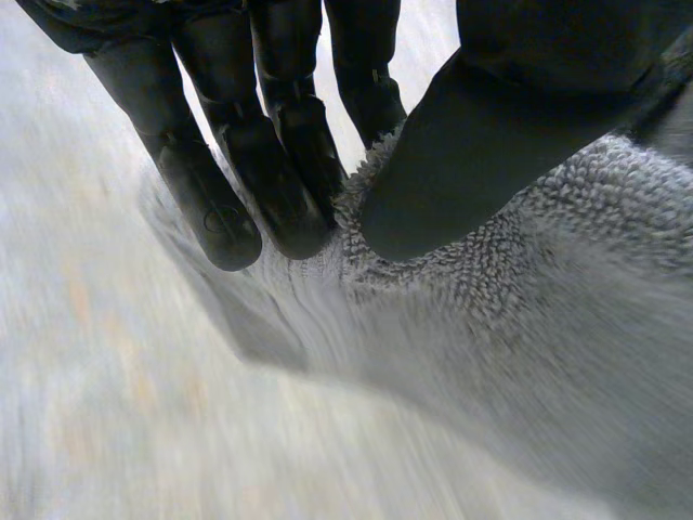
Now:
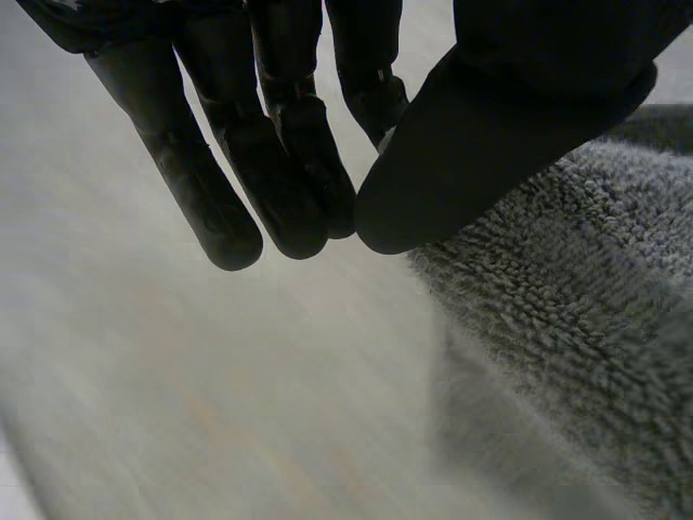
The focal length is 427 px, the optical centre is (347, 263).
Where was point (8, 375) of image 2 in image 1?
out of view
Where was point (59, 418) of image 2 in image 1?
out of view
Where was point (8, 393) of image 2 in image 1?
out of view
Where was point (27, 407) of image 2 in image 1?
out of view
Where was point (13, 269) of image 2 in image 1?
out of view
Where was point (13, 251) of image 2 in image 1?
out of view
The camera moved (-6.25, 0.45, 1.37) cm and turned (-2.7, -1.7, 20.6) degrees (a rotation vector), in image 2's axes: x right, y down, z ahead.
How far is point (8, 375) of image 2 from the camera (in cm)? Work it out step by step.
In image 1: out of view, so can't triangulate
Depth by eye ≈ 57.9 cm
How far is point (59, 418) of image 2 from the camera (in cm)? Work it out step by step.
In image 1: out of view, so can't triangulate
Depth by eye ≈ 55.8 cm
